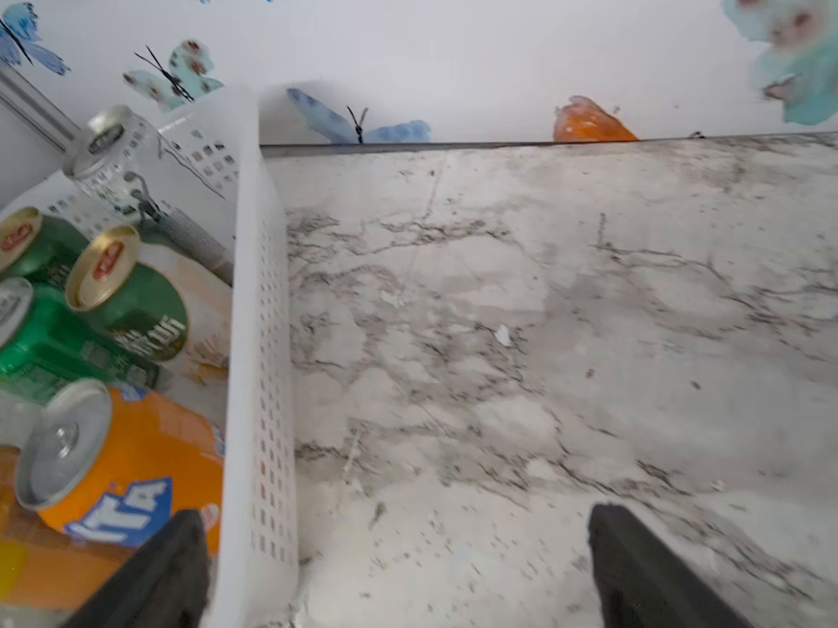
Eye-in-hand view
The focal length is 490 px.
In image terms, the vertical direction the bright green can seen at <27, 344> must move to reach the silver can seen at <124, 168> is up.
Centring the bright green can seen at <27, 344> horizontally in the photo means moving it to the right.
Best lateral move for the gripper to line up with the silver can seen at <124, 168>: left.
